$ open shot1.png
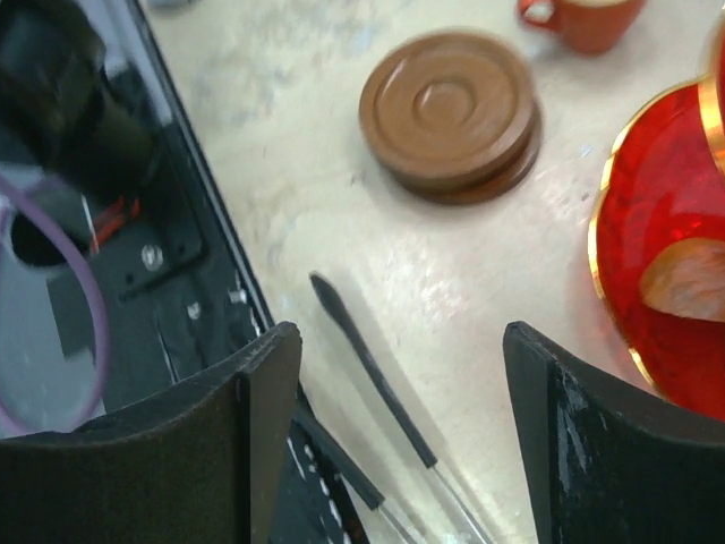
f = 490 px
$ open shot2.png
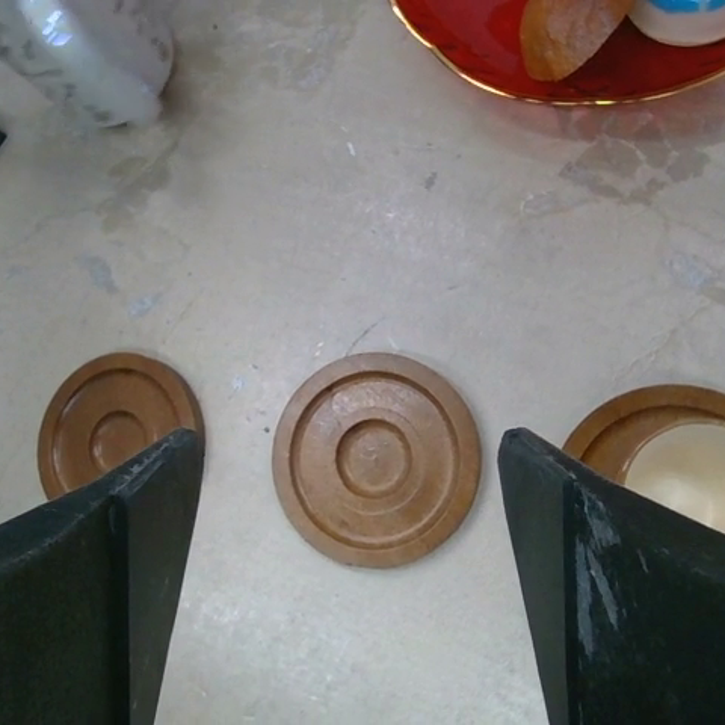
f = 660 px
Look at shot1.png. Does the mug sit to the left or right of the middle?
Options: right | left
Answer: right
